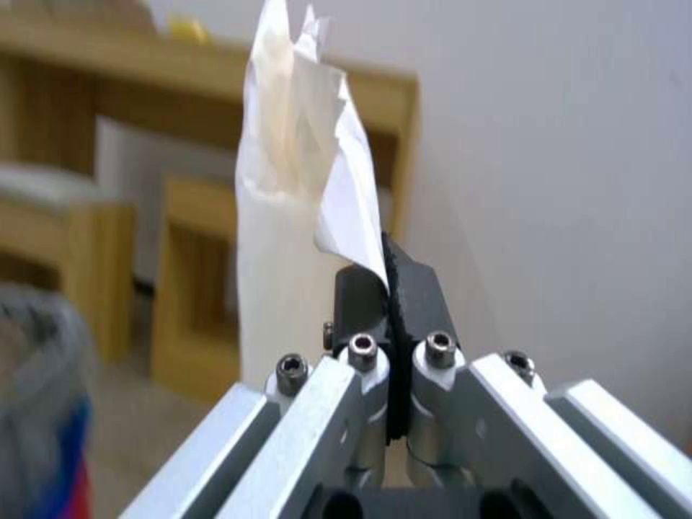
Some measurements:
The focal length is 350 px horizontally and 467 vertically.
Q1. How far away from the viewer does the point at (x=599, y=300) sit? I need it in meters. Answer in a sentence.
A1. The camera is 1.2 metres from the point at (x=599, y=300).

Q2. How far into the scene is the point at (x=435, y=224), counting from the camera? I need it in meters. Tell me briefly.
A2. Estimated at 1.3 metres.

Q3. What's the distance between the point at (x=646, y=132) and the point at (x=582, y=63)? I need it in meters. Tell me briefly.
A3. Approximately 0.3 metres.

Q4. How far away does the point at (x=646, y=132) sit from the point where this was shot? I need it in meters. Tell me briefly.
A4. Close to 1.1 metres.

Q5. Depth reading at the point at (x=444, y=29)? I need it in meters. Tell me briefly.
A5. Around 1.2 metres.

Q6. If I'm looking through this camera, how far away is the point at (x=553, y=345)? I need it in meters. Tell me briefly.
A6. Roughly 1.3 metres.

Q7. what is distance of the point at (x=530, y=170) to the camera
I need it in meters. Tell me briefly.
A7. 1.2 metres or so.

